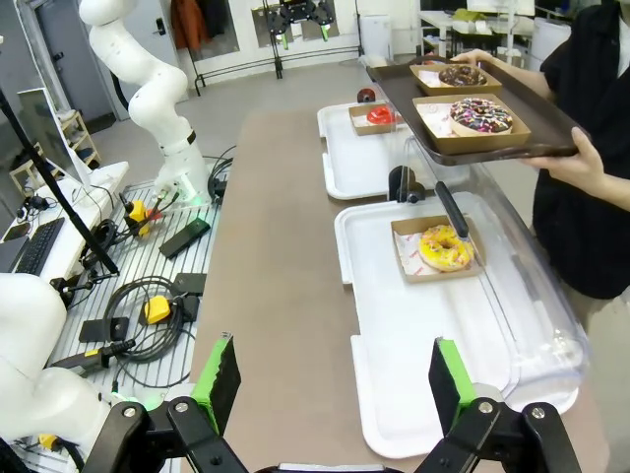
From the yellow donut at (443, 247) to the spot at (247, 88) it is 377 cm.
From the spot at (181, 249) to the spot at (86, 74) it is 410 cm.
From the spot at (30, 218) to the spot at (527, 28) it is 393 cm.
From the spot at (371, 294) to the spot at (98, 148) it is 406 cm.
In camera coordinates, the yellow donut at (443, 247) has a depth of 58 cm.
